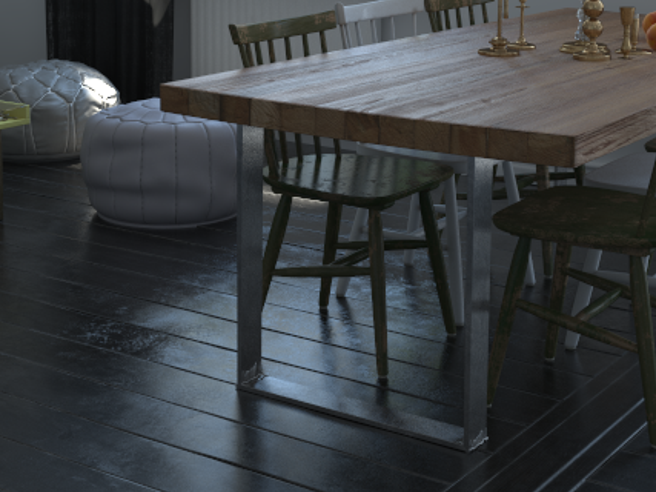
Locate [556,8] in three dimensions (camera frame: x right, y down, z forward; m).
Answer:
(0.87, -0.90, 5.05)

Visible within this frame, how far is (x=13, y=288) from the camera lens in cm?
397

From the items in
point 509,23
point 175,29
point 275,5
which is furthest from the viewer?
point 175,29

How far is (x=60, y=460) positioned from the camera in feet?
9.39

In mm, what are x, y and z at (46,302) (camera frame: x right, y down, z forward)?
(-785, 151, 3848)

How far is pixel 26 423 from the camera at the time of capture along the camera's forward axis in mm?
3038

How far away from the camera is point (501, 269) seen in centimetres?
416

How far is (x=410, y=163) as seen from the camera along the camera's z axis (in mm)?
3544

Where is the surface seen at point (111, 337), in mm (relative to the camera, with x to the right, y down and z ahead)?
(-561, 231, 3582)

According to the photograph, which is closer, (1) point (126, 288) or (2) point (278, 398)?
(2) point (278, 398)

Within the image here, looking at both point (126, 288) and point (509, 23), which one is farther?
point (509, 23)

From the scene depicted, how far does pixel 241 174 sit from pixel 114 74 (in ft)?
10.9

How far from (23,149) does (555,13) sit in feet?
7.36

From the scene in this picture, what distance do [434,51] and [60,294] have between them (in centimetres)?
127

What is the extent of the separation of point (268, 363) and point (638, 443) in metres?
0.93

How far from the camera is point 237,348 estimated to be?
126 inches

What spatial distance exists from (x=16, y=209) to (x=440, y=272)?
191cm

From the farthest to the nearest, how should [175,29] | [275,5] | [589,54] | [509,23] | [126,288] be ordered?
[175,29] > [275,5] > [509,23] > [126,288] > [589,54]

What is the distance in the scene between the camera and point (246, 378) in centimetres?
324

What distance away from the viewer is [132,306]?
381 cm

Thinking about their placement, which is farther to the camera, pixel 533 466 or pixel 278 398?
pixel 278 398

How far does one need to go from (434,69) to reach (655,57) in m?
0.66

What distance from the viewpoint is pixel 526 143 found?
256cm
